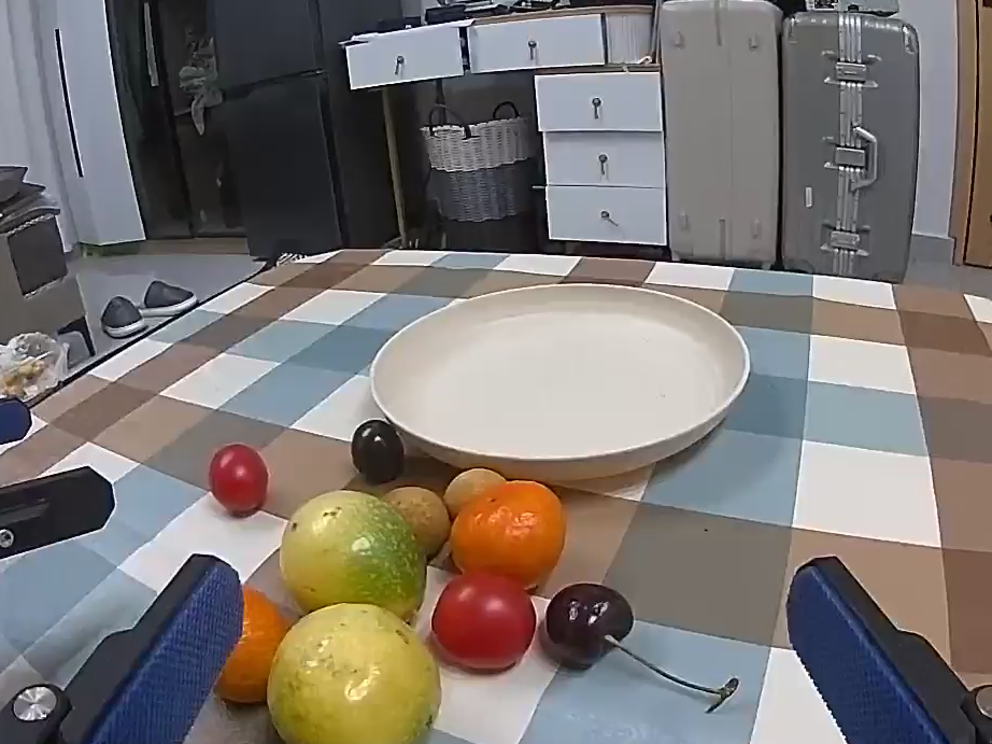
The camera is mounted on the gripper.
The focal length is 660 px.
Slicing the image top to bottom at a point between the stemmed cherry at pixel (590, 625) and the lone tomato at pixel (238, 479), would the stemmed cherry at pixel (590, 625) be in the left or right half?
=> right
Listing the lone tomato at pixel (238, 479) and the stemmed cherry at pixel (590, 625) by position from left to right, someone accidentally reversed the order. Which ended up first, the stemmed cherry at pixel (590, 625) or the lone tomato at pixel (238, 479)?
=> the stemmed cherry
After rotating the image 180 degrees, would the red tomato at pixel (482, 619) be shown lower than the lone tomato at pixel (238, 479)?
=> no
